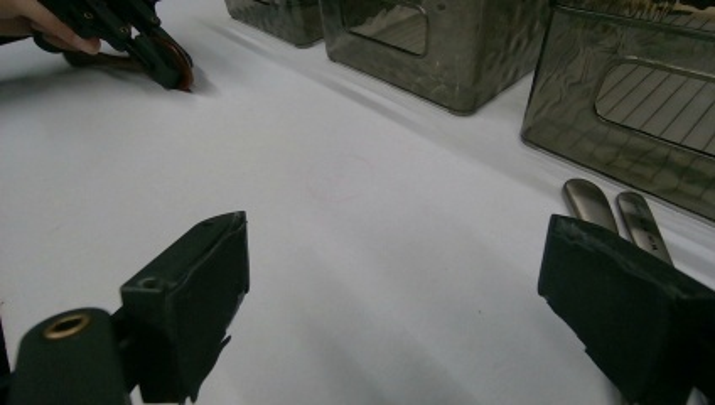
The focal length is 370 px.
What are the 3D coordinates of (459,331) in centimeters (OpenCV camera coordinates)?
(4.1, 5.1, 14.5)

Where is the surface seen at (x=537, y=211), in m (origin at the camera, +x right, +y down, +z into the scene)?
(0.089, 0.004, 0.180)

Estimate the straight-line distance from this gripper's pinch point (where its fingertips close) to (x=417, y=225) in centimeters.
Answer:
7.5

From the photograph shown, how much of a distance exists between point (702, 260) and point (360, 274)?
144mm

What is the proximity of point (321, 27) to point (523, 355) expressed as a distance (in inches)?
12.27

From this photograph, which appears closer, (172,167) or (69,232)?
(69,232)

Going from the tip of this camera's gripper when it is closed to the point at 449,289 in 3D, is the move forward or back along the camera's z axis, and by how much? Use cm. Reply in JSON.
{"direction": "forward", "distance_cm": 4.6}

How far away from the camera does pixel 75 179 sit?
242mm

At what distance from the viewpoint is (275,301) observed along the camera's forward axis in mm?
164

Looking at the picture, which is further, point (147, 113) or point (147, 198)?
point (147, 113)

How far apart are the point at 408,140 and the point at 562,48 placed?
9.3 centimetres

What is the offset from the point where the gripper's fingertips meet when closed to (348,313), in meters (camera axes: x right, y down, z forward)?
(-0.012, 0.038, 0.044)

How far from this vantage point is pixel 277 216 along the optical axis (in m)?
0.199

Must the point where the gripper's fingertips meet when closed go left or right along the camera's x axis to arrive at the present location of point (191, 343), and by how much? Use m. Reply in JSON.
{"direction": "left", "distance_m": 0.039}

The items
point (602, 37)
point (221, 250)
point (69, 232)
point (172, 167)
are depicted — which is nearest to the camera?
point (221, 250)

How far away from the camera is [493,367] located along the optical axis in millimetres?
135

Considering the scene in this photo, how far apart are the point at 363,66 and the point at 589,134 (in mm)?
169

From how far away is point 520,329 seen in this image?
14.3cm

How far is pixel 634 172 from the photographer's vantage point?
177 mm

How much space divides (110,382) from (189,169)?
0.207 metres

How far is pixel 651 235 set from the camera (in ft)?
0.521

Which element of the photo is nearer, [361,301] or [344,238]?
[361,301]

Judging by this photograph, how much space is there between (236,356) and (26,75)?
1.335 ft

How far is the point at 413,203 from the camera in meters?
0.194

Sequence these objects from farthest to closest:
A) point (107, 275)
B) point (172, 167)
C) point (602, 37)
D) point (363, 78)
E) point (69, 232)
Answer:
point (363, 78)
point (172, 167)
point (69, 232)
point (107, 275)
point (602, 37)

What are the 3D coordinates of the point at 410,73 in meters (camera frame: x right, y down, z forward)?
(0.037, -0.090, 0.252)

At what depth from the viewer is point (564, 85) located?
181mm
